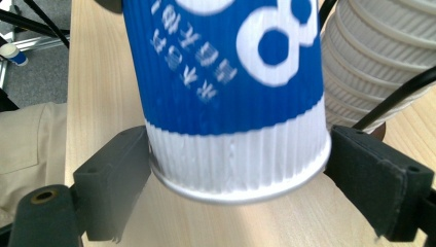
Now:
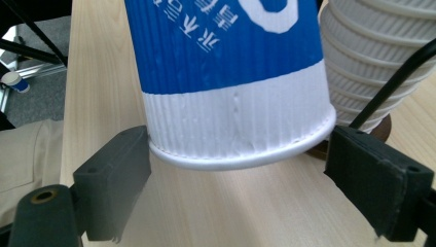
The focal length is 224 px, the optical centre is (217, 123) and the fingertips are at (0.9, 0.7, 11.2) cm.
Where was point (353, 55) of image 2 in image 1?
[353, 71]
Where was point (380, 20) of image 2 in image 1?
[383, 43]
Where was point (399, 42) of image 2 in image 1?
[398, 66]
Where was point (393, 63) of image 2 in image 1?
[391, 83]
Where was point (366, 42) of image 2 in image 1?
[367, 61]
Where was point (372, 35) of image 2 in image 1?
[374, 56]
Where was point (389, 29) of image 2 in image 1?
[390, 53]
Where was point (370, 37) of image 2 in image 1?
[371, 57]
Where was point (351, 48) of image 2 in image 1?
[352, 65]
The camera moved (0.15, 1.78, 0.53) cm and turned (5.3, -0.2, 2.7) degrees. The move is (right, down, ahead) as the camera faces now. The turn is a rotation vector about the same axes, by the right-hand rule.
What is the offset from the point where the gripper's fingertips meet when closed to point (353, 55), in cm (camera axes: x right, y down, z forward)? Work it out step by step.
In image 1: (353, 71)
Lens distortion: small
With the camera's turn undone = (353, 71) rotated by (-5.3, 0.2, -2.7) degrees = (350, 86)
Parallax in y = 86 - 55 = 31 px
Pixels from centre = 86 - 123 = -37 px
Depth = (focal length * move down - pixels from centre * move ahead) / parallax = (224 * 1.78 - (-37) * 0.53) / 31 = (398.72 - (-19.61)) / 31 = 418.33 / 31 = 13.5 cm
Right of the camera = (x - centre x) * depth / focal length = (353 - 217) * 13.5 / 224 = 8.2 cm
Down from the camera = (y - centre y) * depth / focal length = (55 - 123) * 13.5 / 224 = -4.1 cm
From the fingertips = (right, down, depth) - fingertips = (8.2, -4.1, 13.5) - (0.9, 0.7, 11.2) = (7.3, -4.8, 2.3) cm
If I closed now, would that point be between the fingertips? no
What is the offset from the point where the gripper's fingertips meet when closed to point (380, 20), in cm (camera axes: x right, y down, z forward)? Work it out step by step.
In image 1: (383, 43)
Lens distortion: small
With the camera's turn undone = (383, 43) rotated by (-5.3, 0.2, -2.7) degrees = (376, 58)
Parallax in y = 58 - 20 = 38 px
Pixels from centre = 58 - 123 = -65 px
Depth = (focal length * move down - pixels from centre * move ahead) / parallax = (224 * 1.78 - (-65) * 0.53) / 38 = (398.72 - (-34.45)) / 38 = 433.17 / 38 = 11.4 cm
Right of the camera = (x - centre x) * depth / focal length = (380 - 217) * 11.4 / 224 = 8.3 cm
Down from the camera = (y - centre y) * depth / focal length = (20 - 123) * 11.4 / 224 = -5.2 cm
From the fingertips = (right, down, depth) - fingertips = (8.3, -5.2, 11.4) - (0.9, 0.7, 11.2) = (7.4, -5.9, 0.2) cm
If I closed now, would that point be between the fingertips? no
